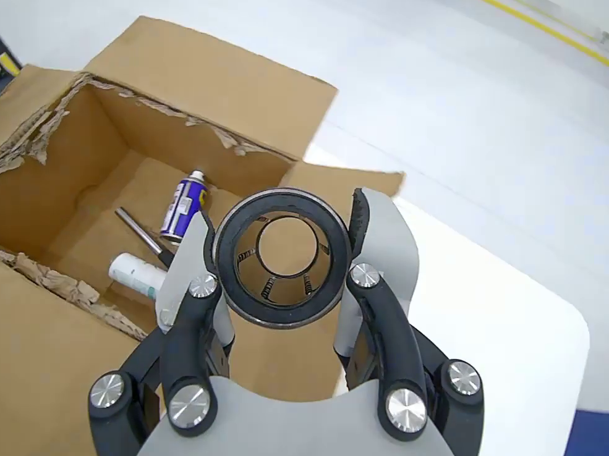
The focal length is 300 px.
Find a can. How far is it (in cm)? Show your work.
Location: (185, 203)
Edges: (172, 240), (199, 170)
Size in the image = √((199 - 172)² + (240 - 170)²) = 75 px
Real size ≈ 11.1 cm
Depth = focal length × real size / size in the image = 300 × 11.1 / 75 = 44.4 cm
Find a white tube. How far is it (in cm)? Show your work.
Location: (136, 272)
Edges: (129, 288), (143, 260)
Size in the image = √((143 - 129)² + (288 - 260)²) = 31 px
Real size ≈ 3.7 cm
Depth = focal length × real size / size in the image = 300 × 3.7 / 31 = 35.8 cm
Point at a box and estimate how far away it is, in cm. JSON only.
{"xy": [23, 321], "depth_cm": 24.9}
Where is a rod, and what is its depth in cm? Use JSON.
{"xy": [138, 231], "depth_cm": 42.8}
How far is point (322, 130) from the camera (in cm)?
142.8
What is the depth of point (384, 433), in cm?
6.9
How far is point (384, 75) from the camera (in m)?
1.66
